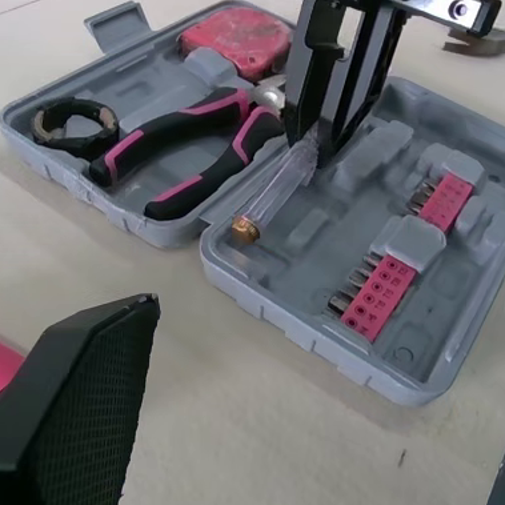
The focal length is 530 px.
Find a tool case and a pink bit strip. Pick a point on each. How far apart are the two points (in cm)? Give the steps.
Tool case: at (347, 216), depth ≈ 26.2 cm
Pink bit strip: at (368, 313), depth ≈ 21.7 cm
Difference in the image plane ≈ 4.5 cm
Depth difference = 26.2 − 21.7 = 4.5 cm
Distance = √(difference in the image plane² + depth difference²) = √(4.5² + 4.5²) = 6.4 cm
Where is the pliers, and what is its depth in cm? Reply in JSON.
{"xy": [229, 107], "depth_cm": 28.6}
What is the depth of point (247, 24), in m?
0.341
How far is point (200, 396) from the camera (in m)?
0.203
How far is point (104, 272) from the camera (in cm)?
23.2
